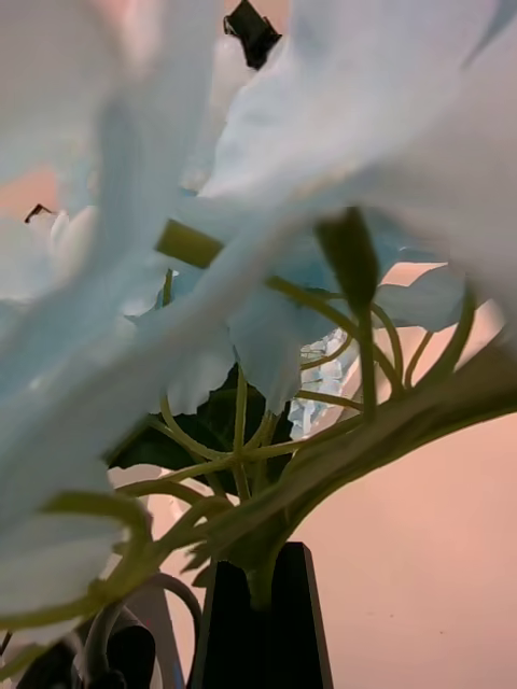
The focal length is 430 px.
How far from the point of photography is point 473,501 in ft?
1.250

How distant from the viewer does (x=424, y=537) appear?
399 millimetres

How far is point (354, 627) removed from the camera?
0.408m

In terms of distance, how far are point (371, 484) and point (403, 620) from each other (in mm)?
137

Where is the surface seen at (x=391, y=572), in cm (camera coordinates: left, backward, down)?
(-13.5, -40.8, 22.0)

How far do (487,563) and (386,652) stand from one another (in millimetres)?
123

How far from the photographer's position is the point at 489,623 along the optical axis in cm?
32.3

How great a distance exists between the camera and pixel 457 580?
1.170 feet

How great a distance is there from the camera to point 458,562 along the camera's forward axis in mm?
364

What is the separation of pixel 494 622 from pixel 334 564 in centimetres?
17.4

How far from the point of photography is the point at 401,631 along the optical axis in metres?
0.372

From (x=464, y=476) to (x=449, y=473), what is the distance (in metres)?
0.016

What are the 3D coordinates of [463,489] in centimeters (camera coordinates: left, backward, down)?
(-19.7, -39.4, 13.5)

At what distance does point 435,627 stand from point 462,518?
3.64 inches

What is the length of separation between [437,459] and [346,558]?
14.6cm

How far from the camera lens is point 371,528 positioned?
452 mm

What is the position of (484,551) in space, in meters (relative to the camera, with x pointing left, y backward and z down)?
(-0.195, -0.352, 0.173)

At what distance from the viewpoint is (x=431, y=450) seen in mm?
442
